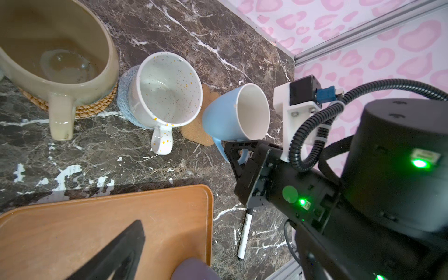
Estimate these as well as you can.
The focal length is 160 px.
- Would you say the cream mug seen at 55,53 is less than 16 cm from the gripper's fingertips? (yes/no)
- no
